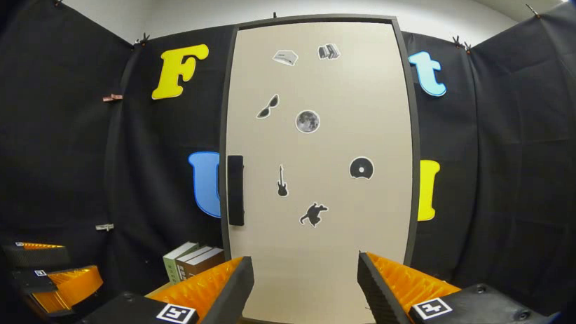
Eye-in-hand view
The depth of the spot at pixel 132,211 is 0.66 m.
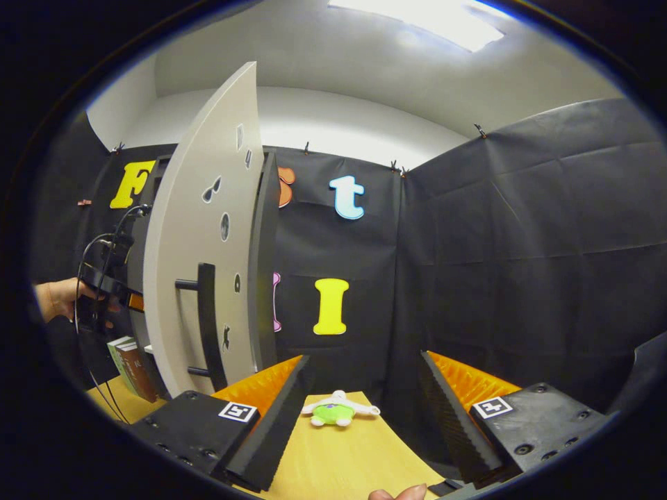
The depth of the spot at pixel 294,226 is 1.07 m.
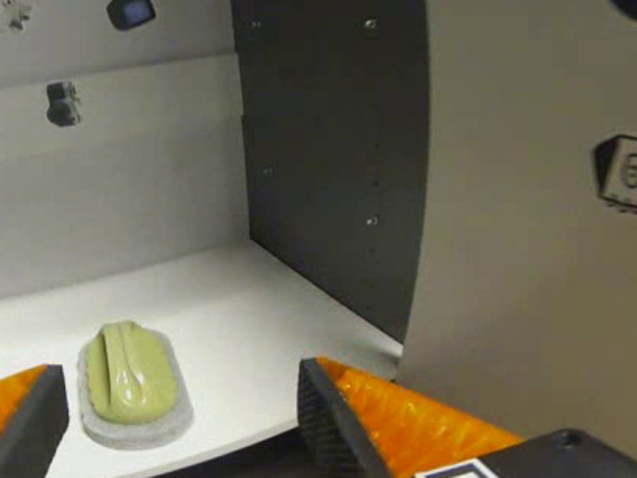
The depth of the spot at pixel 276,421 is 0.34 m.
